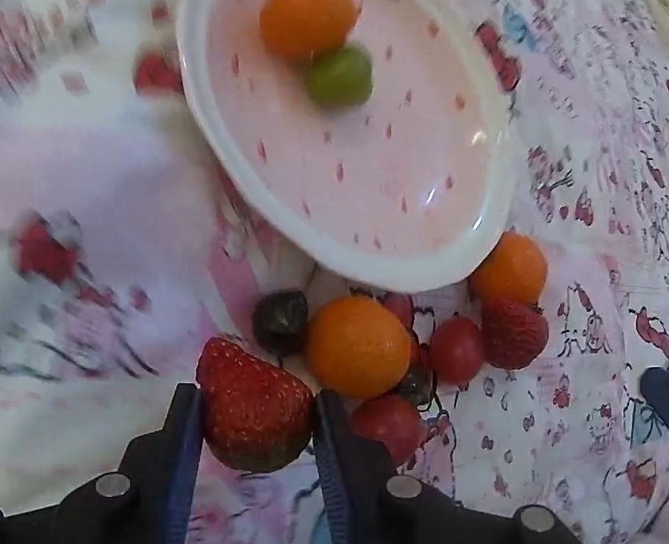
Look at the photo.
What distance separates the strawberry @ (253, 414) from the camera in centimeters?
Answer: approx. 10.8cm
What's the camera's distance to the plate @ (387, 171) in centimeters?
Answer: approx. 22.7cm
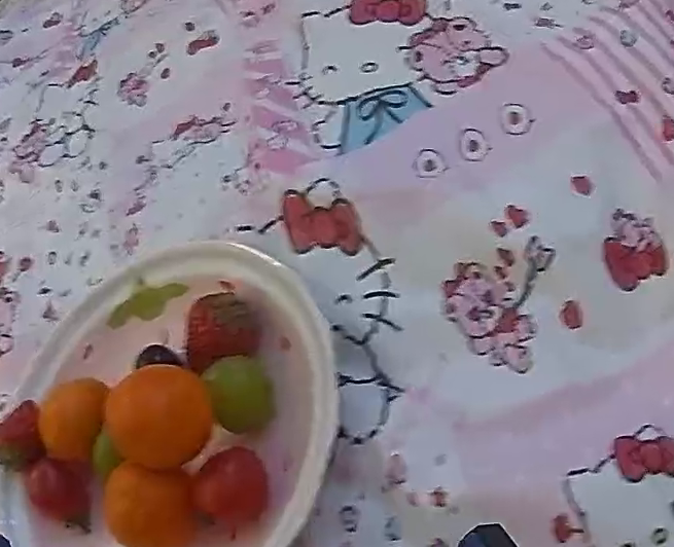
What distance separates the pink cartoon-cat quilt @ (672, 256) from the camera in centimeters?
Answer: approx. 21.2cm
What's the camera's distance to the point at (180, 165) in centimeters?
Answer: approx. 38.0cm
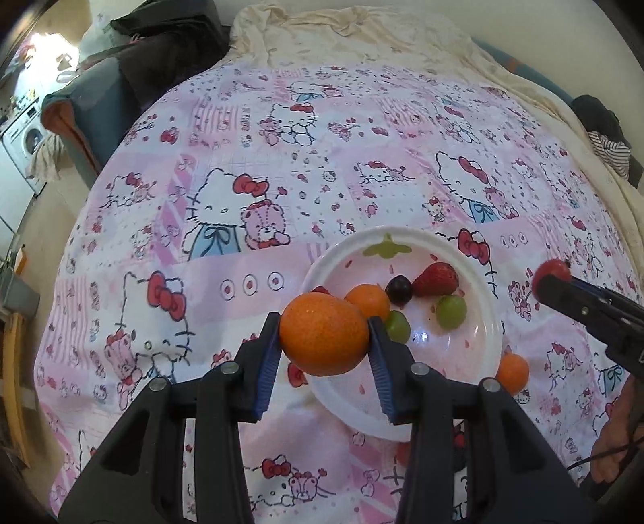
What distance separates the strawberry @ (436, 277) from the camera in centimeters?
Answer: approx. 21.7cm
What's the camera's distance to the white plate @ (442, 362) in centimeters?
Answer: approx. 20.1cm
